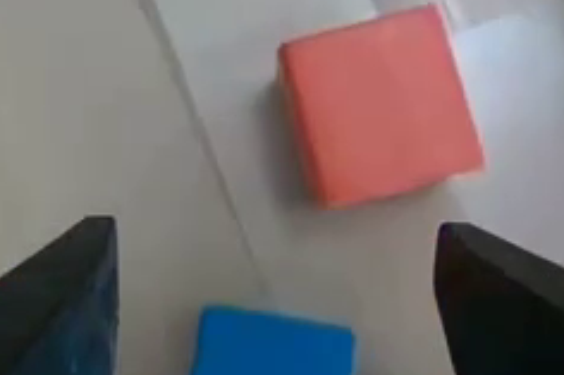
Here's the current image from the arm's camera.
- If a marble started at the orange block at [385, 134] and rolled straight toward the right edge of the photo, would it cross the photo's centre line?
- No
- Ignoring the half of the frame that the orange block at [385, 134] is missing from, which half remains to look at, right or left?
- Right
